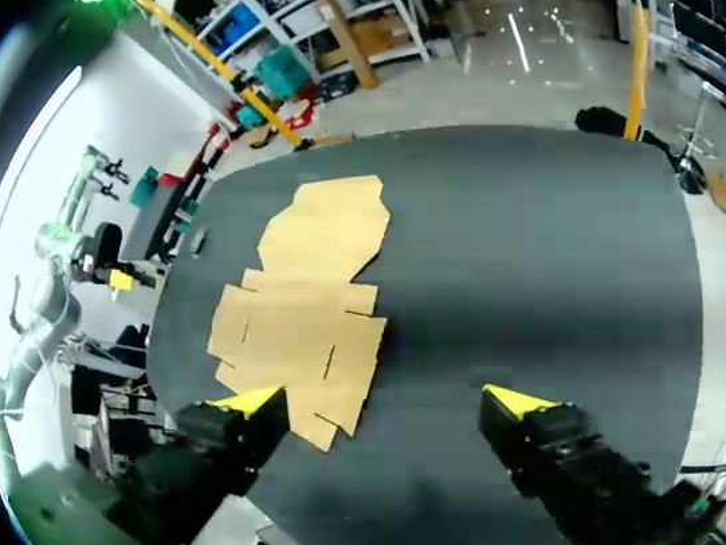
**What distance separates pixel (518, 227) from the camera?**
29.3 centimetres

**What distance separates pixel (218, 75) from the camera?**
247.2 centimetres

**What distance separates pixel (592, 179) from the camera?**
26.0 centimetres

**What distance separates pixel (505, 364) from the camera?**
24.7 centimetres

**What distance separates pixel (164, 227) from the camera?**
118.3 centimetres

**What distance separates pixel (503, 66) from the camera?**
149.1 centimetres

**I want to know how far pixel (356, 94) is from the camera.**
214.9 centimetres

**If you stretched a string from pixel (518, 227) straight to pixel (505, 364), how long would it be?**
16.0 centimetres

